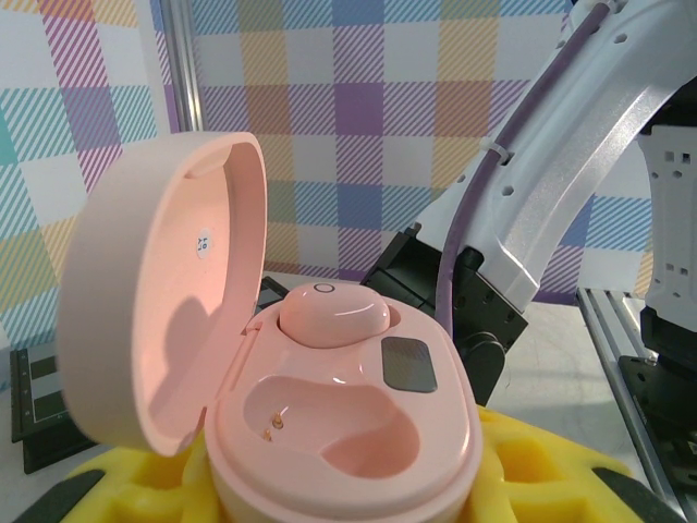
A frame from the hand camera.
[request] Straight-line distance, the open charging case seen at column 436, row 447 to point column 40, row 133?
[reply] 69.5 centimeters.
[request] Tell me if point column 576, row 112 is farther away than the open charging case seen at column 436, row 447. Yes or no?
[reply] Yes.
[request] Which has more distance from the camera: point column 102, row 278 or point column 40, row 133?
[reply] Point column 40, row 133.
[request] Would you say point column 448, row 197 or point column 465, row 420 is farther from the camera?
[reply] Point column 448, row 197.
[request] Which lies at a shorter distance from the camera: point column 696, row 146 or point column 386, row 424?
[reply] Point column 386, row 424.
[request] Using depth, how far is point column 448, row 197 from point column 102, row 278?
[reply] 20.8 centimeters.
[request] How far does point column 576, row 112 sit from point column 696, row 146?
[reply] 14.2 centimeters.
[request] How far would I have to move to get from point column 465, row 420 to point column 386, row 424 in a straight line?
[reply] 1.1 centimeters.
